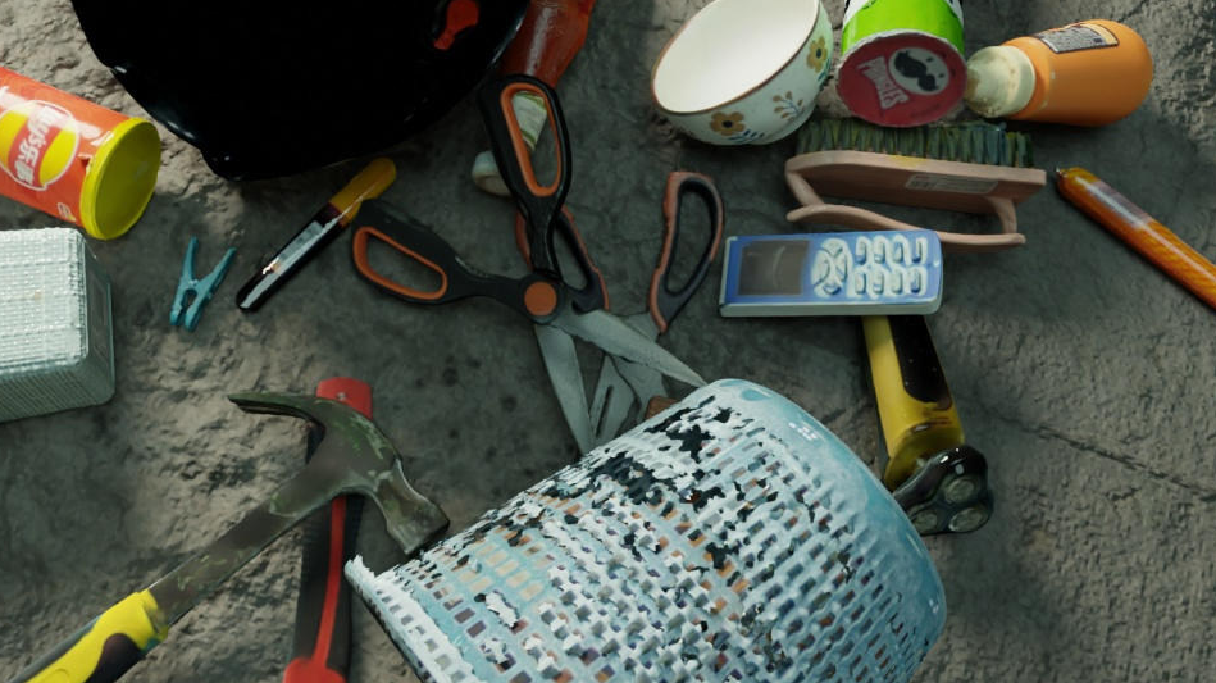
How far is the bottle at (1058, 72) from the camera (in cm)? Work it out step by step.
Opposite edges: (966, 72), (1152, 72)
Real size across the line of sight: about 11.3 cm
Apparent size = 1152 - 966 = 186 px
Focal length: about 1180 px
Distance from the camera = focal length * real size / apparent size = 1180 * 11.3 / 186 = 71.7 cm
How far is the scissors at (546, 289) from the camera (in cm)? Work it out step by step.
Opposite edges: (483, 88), (653, 415)
Real size across the line of sight: about 20.5 cm
Apparent size = sqrt((653 - 483)^2 + (415 - 88)^2) = 369 px
Distance from the camera = focal length * real size / apparent size = 1180 * 20.5 / 369 = 65.6 cm
